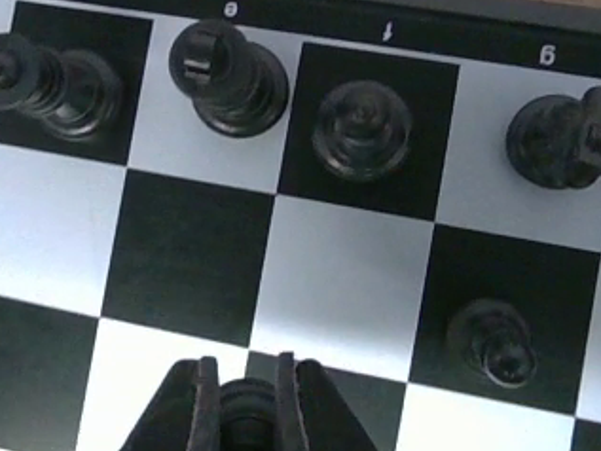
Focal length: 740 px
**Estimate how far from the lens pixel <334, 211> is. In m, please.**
0.149

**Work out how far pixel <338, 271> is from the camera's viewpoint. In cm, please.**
15.0

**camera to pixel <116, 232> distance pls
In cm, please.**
15.2

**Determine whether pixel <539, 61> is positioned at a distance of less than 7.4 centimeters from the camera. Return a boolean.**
false

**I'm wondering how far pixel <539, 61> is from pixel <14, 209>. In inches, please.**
4.4

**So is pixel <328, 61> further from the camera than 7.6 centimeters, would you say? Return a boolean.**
true

